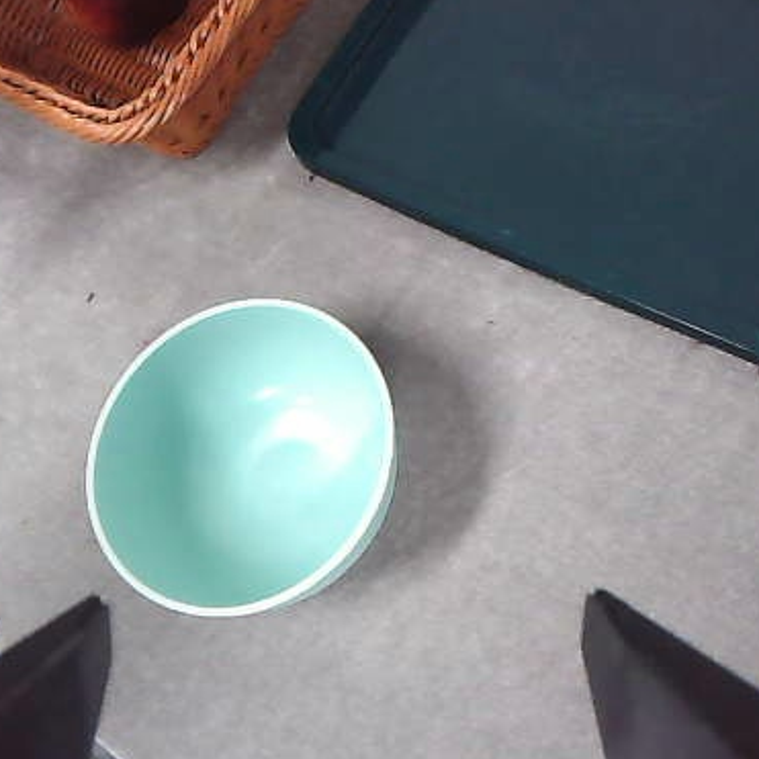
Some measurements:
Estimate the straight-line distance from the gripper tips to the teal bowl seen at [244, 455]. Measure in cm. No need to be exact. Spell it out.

Twenty-seven centimetres.

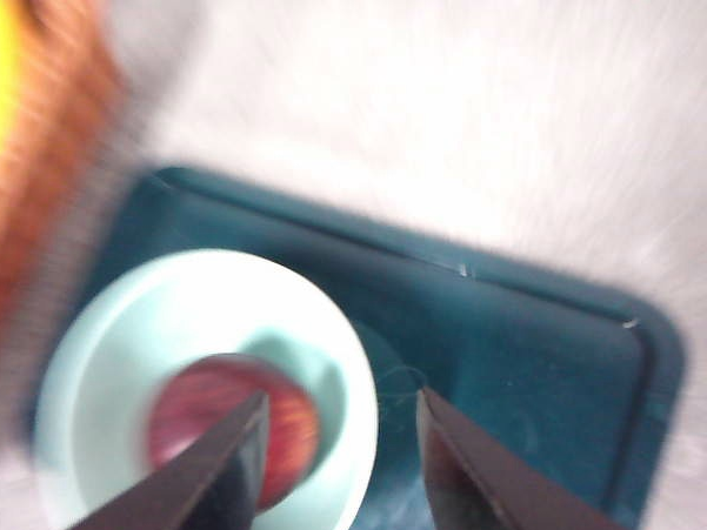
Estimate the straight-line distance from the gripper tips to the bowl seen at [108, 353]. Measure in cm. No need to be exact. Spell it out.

Thirteen centimetres.

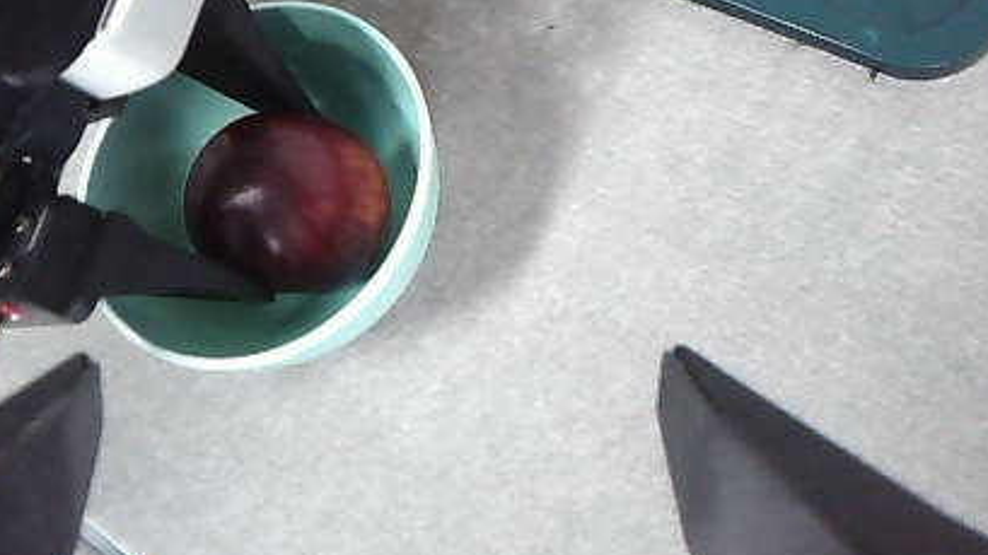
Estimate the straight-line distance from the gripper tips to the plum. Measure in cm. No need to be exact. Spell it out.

Nineteen centimetres.

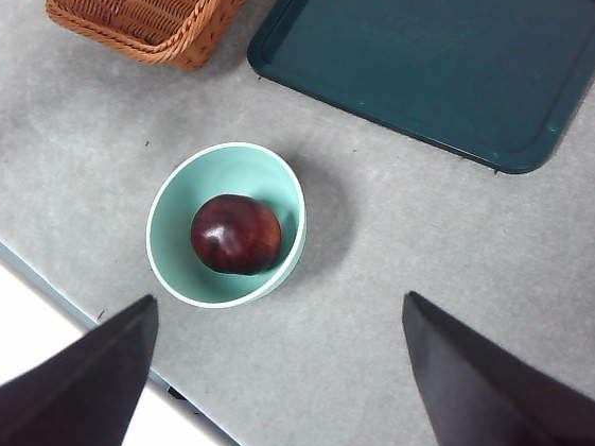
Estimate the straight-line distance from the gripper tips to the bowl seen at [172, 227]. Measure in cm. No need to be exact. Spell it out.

Twenty-five centimetres.

